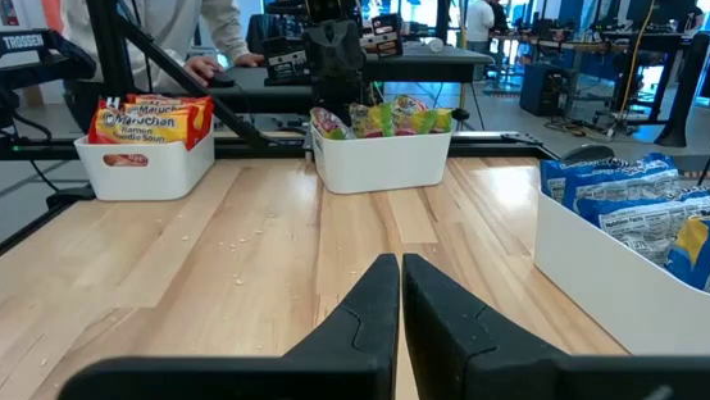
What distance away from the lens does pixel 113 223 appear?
1.662ft

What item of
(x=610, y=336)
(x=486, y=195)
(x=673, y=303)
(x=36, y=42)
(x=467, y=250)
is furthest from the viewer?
(x=36, y=42)

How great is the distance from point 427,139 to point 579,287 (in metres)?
0.296

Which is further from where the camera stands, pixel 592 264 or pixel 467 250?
pixel 467 250

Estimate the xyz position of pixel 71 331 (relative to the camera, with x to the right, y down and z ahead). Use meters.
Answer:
(-0.228, 0.106, 0.335)

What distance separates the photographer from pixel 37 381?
0.953 feet

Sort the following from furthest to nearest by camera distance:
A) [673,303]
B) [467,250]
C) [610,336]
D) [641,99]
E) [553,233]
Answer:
[641,99]
[467,250]
[553,233]
[610,336]
[673,303]

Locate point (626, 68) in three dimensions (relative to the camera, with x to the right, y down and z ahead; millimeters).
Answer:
(2514, -1219, 3745)

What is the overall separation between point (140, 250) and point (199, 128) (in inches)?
9.47

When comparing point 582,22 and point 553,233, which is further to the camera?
point 582,22

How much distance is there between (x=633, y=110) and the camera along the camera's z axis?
13.280ft

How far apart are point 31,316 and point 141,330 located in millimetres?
102

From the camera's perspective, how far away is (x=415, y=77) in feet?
3.297

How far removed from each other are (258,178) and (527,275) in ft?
1.366

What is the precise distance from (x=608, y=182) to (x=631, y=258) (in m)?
0.084

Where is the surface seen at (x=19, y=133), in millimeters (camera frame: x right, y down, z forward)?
(-635, -126, 788)

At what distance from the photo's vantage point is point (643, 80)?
3958 millimetres

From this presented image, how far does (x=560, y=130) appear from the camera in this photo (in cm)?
395.1

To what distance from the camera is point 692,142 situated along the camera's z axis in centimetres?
377.7

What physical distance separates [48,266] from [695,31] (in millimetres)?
4692

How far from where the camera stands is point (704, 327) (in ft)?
0.857

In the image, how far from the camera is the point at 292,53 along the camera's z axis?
556mm

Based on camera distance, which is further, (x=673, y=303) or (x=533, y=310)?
(x=533, y=310)
